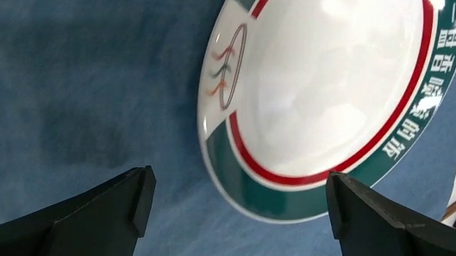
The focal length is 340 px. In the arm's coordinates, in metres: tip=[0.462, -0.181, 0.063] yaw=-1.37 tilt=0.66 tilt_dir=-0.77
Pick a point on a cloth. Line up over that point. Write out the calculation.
Cloth: pixel (95, 21)
Spot straight below the gripper: (214, 154)
Gap right in the picture ≈ -0.039 m
Gap up in the picture ≈ 0.065 m
Picture right, in the arm's axes = (cos(yaw), sin(yaw)) = (cos(-1.37), sin(-1.37)) = (0.199, -0.980)
Picture up, in the arm's axes = (-sin(yaw), cos(yaw)) = (0.980, 0.199)
Move = gap right * picture right + gap up * picture up = -0.039 * (0.199, -0.980) + 0.065 * (0.980, 0.199) = (0.056, 0.051) m
Target = tip + move = (0.462, -0.181) + (0.056, 0.051) = (0.518, -0.130) m
Distance to move = sqrt(0.056^2 + 0.051^2) = 0.076 m
Lined up to begin with (within 0.02 m)? 0.076 >= 0.02, so no
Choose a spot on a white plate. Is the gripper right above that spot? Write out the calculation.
White plate: pixel (339, 35)
Spot straight below the gripper: (214, 154)
Gap right in the picture ≈ 0.087 m
Gap up in the picture ≈ 0.045 m
Picture right, in the arm's axes = (cos(yaw), sin(yaw)) = (cos(-1.37), sin(-1.37)) = (0.199, -0.980)
Picture up, in the arm's axes = (-sin(yaw), cos(yaw)) = (0.980, 0.199)
Move = gap right * picture right + gap up * picture up = 0.087 * (0.199, -0.980) + 0.045 * (0.980, 0.199) = (0.061, -0.076) m
Target = tip + move = (0.462, -0.181) + (0.061, -0.076) = (0.523, -0.257) m
Distance to move = sqrt(0.061^2 + (-0.076)^2) = 0.097 m
Lined up (within 0.02 m)? 0.097 >= 0.02, so no
